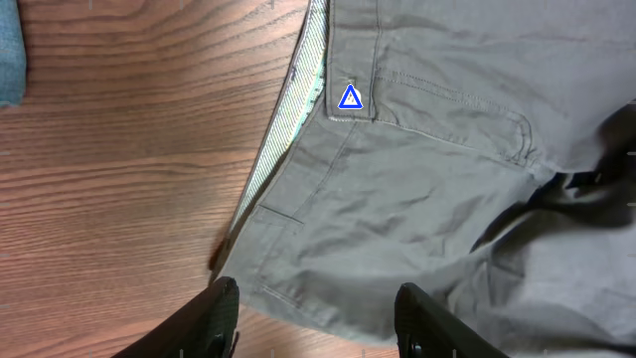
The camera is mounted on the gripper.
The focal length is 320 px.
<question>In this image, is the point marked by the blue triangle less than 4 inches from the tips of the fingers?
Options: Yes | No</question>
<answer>No</answer>
